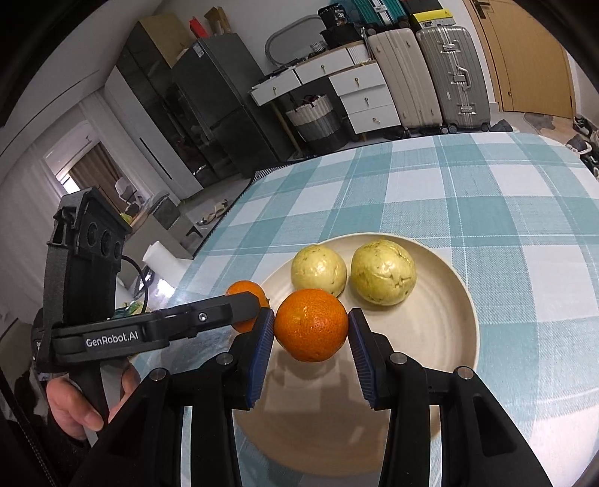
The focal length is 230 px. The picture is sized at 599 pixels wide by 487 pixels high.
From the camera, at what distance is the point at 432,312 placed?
0.150 metres

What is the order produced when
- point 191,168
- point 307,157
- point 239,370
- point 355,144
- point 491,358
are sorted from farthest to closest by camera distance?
point 191,168 → point 307,157 → point 355,144 → point 491,358 → point 239,370

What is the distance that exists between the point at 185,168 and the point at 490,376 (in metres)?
3.241

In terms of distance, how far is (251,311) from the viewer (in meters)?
0.156

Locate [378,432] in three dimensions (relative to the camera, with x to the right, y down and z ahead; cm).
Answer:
(4.4, 11.2, 11.3)

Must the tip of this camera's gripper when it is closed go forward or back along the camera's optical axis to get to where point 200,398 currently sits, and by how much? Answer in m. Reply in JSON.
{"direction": "back", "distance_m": 0.074}

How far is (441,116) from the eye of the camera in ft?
3.683

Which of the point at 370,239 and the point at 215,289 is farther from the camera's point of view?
the point at 215,289

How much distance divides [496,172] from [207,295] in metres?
0.435

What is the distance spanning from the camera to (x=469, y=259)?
166mm

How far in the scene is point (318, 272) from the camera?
17.7 cm

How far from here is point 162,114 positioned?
1.849 m

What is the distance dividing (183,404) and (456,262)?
8.28 inches

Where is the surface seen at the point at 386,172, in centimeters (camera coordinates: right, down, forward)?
(11.4, -12.9, 31.2)

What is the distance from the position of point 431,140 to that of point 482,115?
1299mm

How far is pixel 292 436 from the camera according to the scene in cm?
13.1

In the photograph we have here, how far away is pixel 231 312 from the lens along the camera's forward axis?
5.74 inches

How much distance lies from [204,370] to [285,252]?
0.744ft

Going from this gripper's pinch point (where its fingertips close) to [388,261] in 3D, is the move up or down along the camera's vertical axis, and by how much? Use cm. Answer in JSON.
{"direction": "up", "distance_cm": 3.5}

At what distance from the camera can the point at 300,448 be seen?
11.9 cm

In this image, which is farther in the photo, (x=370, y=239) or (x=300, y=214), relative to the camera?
(x=300, y=214)

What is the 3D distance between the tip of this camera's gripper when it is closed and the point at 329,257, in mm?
65

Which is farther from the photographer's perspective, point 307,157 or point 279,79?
point 307,157

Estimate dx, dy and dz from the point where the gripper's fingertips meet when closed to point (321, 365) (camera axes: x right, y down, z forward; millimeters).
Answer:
(8, 46, 36)

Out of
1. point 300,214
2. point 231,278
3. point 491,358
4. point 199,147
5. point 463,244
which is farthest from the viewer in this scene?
point 199,147

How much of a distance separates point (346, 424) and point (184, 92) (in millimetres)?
2514

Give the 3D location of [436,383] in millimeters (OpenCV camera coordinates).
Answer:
(46, 46, 66)
